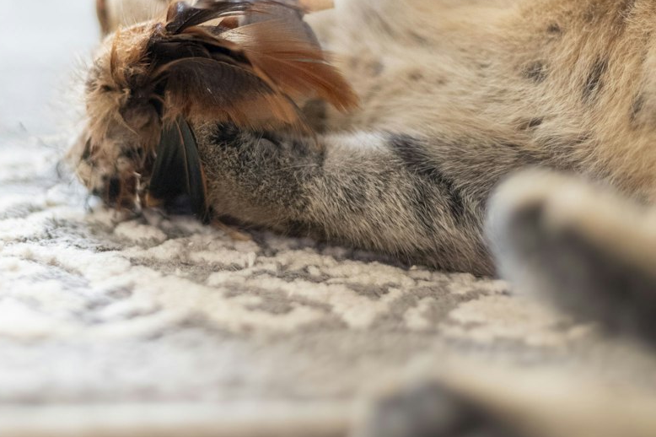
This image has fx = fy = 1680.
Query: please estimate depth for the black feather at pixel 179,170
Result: 62.7 centimetres.
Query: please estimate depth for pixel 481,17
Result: 67.6 centimetres.
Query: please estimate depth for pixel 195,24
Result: 60.9 centimetres.
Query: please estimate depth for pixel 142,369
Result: 52.7 centimetres.
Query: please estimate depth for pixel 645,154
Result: 60.7 centimetres.
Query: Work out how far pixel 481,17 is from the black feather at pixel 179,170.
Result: 14.3 centimetres.
